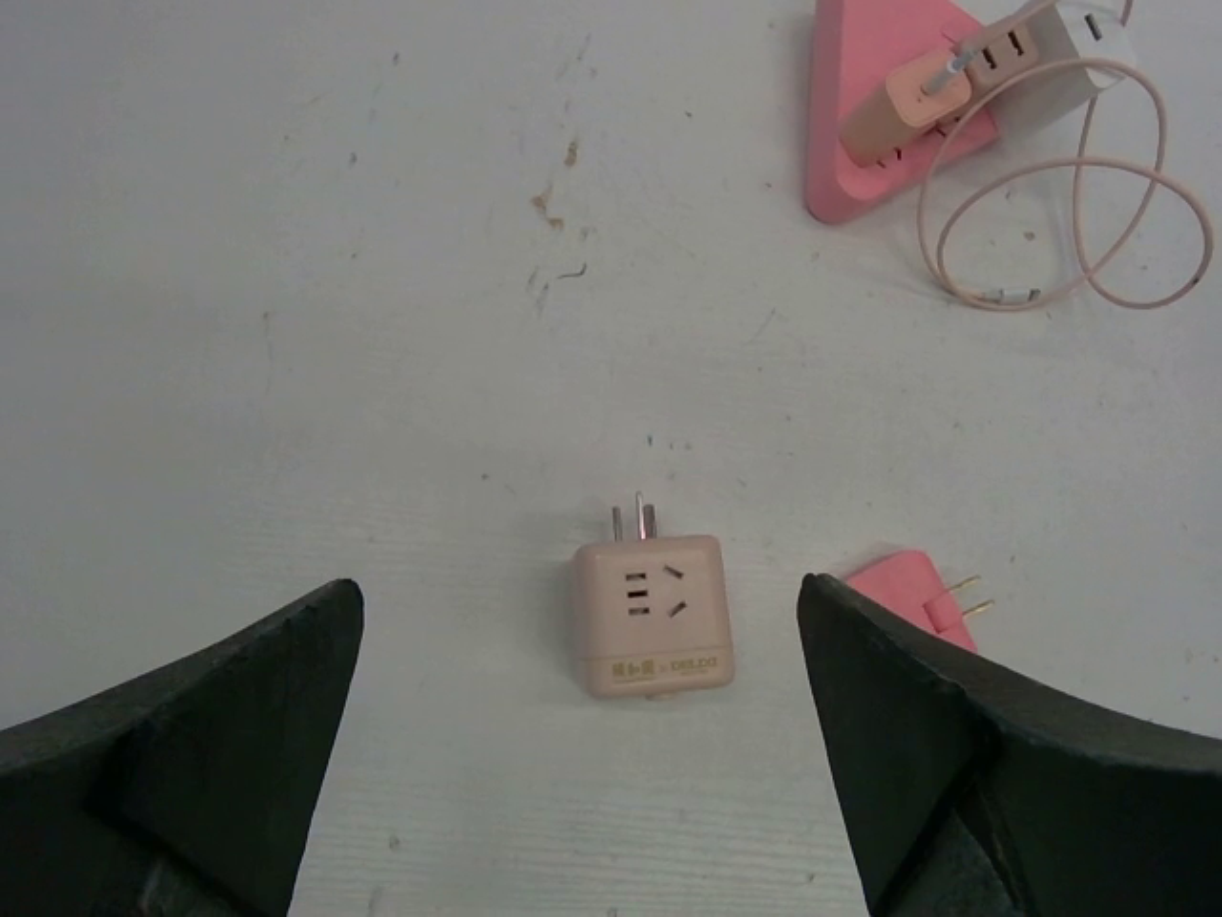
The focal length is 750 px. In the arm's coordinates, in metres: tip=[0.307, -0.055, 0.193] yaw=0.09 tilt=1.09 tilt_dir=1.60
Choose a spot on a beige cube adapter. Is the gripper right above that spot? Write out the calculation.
Beige cube adapter: pixel (652, 593)
Going straight down, the gripper lands at: (546, 623)
Gap right in the image ~ 0.037 m
Gap up in the image ~ 0.009 m
Image right, in the arm's axes = (cos(yaw), sin(yaw)) = (cos(0.09), sin(0.09)) = (0.996, 0.090)
Image up, in the arm's axes = (-sin(yaw), cos(yaw)) = (-0.090, 0.996)
Move = gap right * image right + gap up * image up = 0.037 * (0.996, 0.090) + 0.009 * (-0.090, 0.996) = (0.036, 0.012) m
Goal = tip + move = (0.307, -0.055) + (0.036, 0.012) = (0.343, -0.043) m
Distance to move = sqrt(0.036**2 + 0.012**2) = 0.038 m
Lined up (within 0.02 m)? 0.038 >= 0.02, so no
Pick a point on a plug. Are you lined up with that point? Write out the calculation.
Plug: pixel (923, 94)
Going straight down, the gripper lands at: (546, 623)
Gap right in the image ~ 0.158 m
Gap up in the image ~ 0.226 m
Image right, in the arm's axes = (cos(yaw), sin(yaw)) = (cos(0.09), sin(0.09)) = (0.996, 0.090)
Image up, in the arm's axes = (-sin(yaw), cos(yaw)) = (-0.090, 0.996)
Move = gap right * image right + gap up * image up = 0.158 * (0.996, 0.090) + 0.226 * (-0.090, 0.996) = (0.137, 0.239) m
Goal = tip + move = (0.307, -0.055) + (0.137, 0.239) = (0.444, 0.184) m
Distance to move = sqrt(0.137**2 + 0.239**2) = 0.275 m
Lined up (within 0.02 m)? 0.275 >= 0.02, so no
